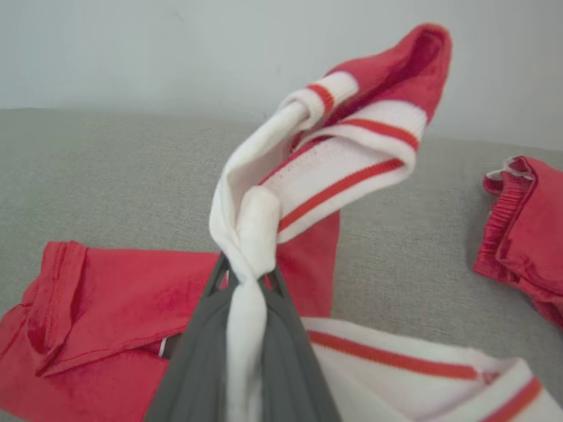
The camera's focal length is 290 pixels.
When the point at x=112, y=193 and the point at x=461, y=237 are compared by camera distance, the farther is the point at x=112, y=193.
When the point at x=135, y=149 and the point at x=60, y=211 are compared by camera distance, the farther is the point at x=135, y=149.
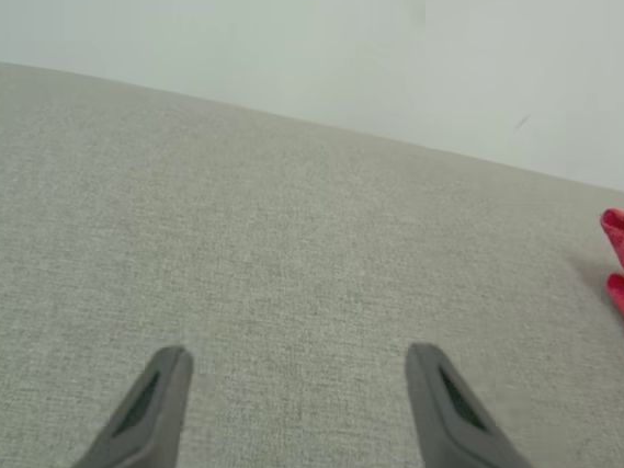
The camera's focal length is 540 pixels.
When the point at x=351, y=164 and the point at x=511, y=116 are compared by camera distance, the farther is the point at x=511, y=116.
When the point at x=614, y=105 and the point at x=120, y=264 are compared by camera distance, the farther is the point at x=614, y=105.
